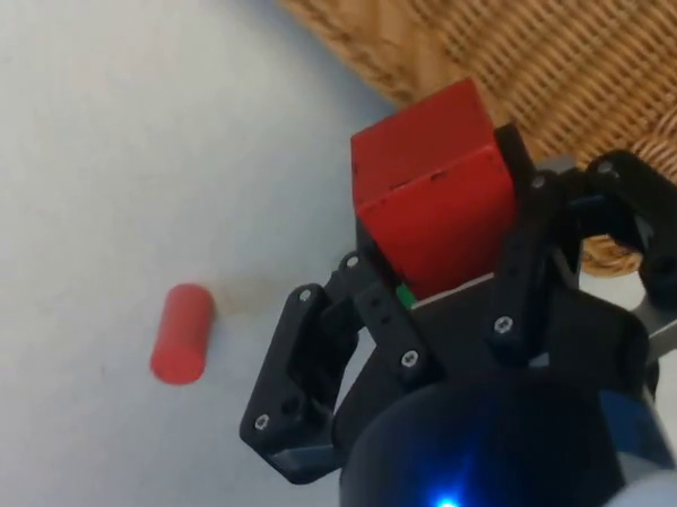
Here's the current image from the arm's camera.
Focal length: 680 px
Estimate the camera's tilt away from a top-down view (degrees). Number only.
30
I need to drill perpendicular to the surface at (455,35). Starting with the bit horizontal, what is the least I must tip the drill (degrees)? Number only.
88
